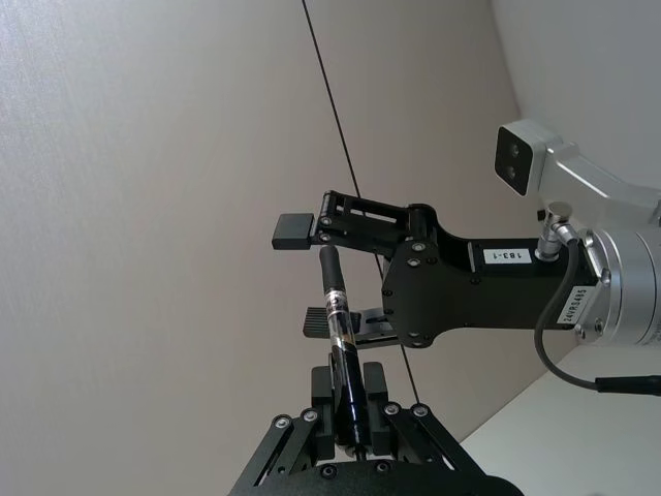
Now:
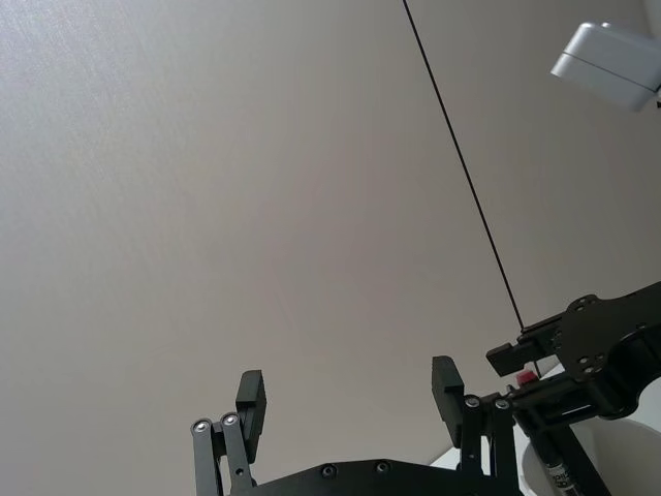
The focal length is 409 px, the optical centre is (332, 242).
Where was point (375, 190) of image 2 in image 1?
[287, 263]
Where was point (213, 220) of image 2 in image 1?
[113, 275]
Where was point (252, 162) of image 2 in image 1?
[166, 222]
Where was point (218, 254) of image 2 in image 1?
[113, 312]
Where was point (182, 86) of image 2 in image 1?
[104, 139]
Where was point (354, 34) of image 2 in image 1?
[283, 119]
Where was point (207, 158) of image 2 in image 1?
[118, 212]
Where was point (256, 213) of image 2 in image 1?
[162, 273]
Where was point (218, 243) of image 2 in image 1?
[115, 300]
